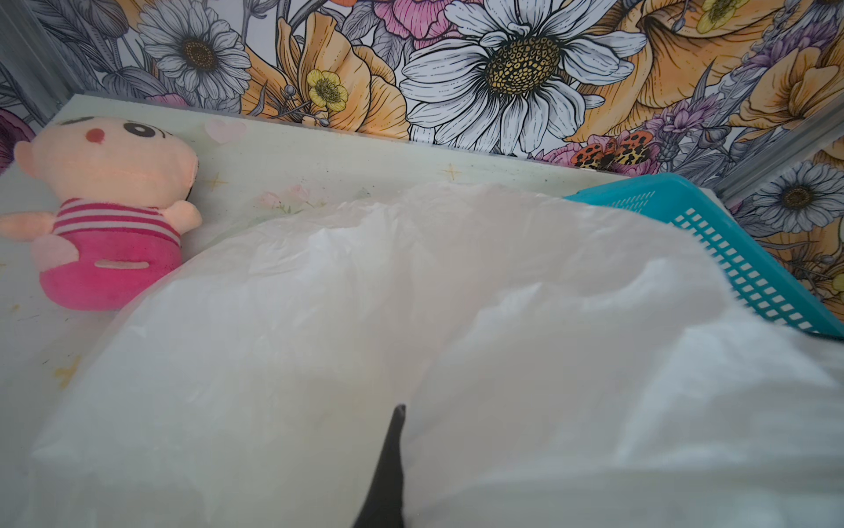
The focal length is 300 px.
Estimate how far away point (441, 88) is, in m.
0.453
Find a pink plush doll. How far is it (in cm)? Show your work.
Position in the image: (118, 169)
Endpoints: (81, 309), (122, 119)
Apparent size = √((122 − 81)² + (309 − 119)²) = 194 px
Physical size ≈ 16.5 cm
Distance from the camera = focal length × physical size ÷ apparent size = 300 × 16.5 ÷ 194 = 25.5 cm
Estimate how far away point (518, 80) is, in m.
0.449
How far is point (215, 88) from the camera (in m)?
0.434
